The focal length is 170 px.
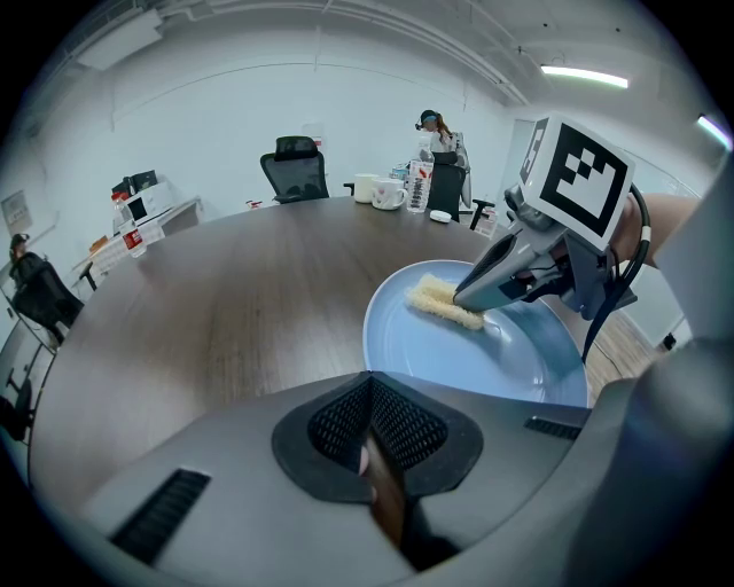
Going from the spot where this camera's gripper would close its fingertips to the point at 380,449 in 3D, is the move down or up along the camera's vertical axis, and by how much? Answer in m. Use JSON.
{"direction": "down", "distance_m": 0.063}

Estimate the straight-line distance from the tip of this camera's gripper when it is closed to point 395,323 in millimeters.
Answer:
71

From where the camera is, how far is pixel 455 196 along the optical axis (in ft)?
4.89

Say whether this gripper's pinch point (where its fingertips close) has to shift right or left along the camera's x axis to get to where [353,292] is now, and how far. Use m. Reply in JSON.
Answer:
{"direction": "left", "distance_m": 0.029}

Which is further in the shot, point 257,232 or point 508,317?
point 257,232

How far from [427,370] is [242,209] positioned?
285.8 centimetres

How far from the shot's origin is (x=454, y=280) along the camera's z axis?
0.23m

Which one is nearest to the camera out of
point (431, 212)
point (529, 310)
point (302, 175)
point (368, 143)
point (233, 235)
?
point (529, 310)

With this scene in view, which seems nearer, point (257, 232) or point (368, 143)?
point (257, 232)

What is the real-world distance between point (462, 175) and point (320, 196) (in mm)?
1378

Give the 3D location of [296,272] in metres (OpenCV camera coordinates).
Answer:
(-0.112, -0.029, 0.254)

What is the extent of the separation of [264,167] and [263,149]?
1.30 metres

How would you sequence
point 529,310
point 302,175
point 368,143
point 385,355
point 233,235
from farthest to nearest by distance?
point 368,143 > point 302,175 > point 233,235 > point 529,310 > point 385,355

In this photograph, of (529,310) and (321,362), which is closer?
(321,362)

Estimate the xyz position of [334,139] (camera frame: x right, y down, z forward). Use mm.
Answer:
(-498, -2138, 1957)

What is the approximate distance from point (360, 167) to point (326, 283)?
2.78 meters

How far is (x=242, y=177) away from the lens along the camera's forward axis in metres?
1.76

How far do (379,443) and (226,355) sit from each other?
6.55 inches

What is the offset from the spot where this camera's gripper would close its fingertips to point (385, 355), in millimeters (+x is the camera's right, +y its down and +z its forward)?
(6, 4, 36)

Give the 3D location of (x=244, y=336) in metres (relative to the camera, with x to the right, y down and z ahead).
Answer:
(-0.137, 0.050, 0.163)

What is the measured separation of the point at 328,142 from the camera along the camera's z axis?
195.7cm

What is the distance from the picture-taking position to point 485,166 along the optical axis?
2.70 m

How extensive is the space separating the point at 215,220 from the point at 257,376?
0.64 m

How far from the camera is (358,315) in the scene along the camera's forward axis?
196mm

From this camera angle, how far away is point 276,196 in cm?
93.0

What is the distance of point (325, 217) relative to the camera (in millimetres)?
451

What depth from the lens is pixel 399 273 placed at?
208mm
